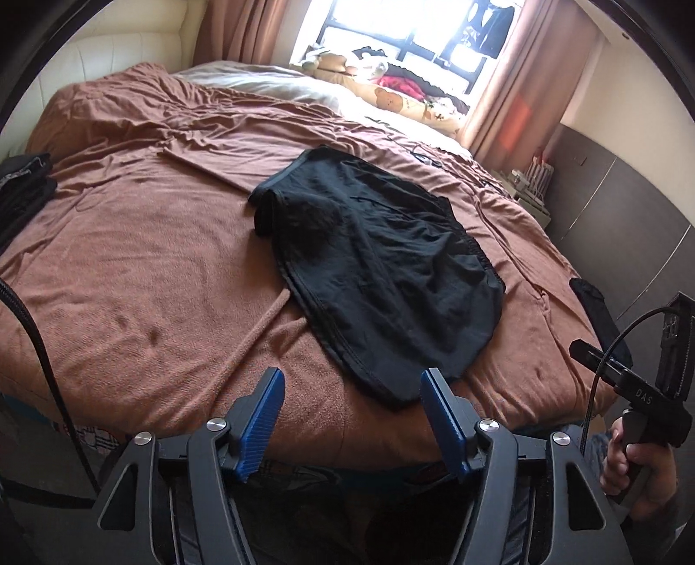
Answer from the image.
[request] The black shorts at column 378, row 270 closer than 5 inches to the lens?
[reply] no
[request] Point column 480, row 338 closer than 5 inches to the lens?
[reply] no
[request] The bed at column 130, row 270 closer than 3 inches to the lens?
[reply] no
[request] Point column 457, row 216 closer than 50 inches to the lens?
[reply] yes
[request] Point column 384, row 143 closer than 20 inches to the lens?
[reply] no
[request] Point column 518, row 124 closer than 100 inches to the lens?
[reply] yes
